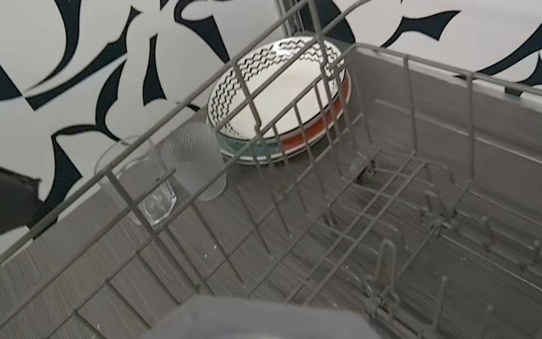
Measured from the camera, the closer of pixel x=77, y=49 and pixel x=195, y=48 is pixel x=77, y=49.
Measured from the camera, the closer of pixel x=145, y=84 and pixel x=312, y=226 is pixel x=312, y=226.
Measured from the camera, the closer of pixel x=509, y=71 and pixel x=53, y=118 is pixel x=509, y=71.
The distance of pixel x=145, y=84 from pixel x=77, y=49 is about 12.3 centimetres.
From the look of it, pixel x=111, y=115 is 72.8 centimetres from the camera.
The distance of pixel x=53, y=118 from pixel x=111, y=115 is about 8.9 centimetres.
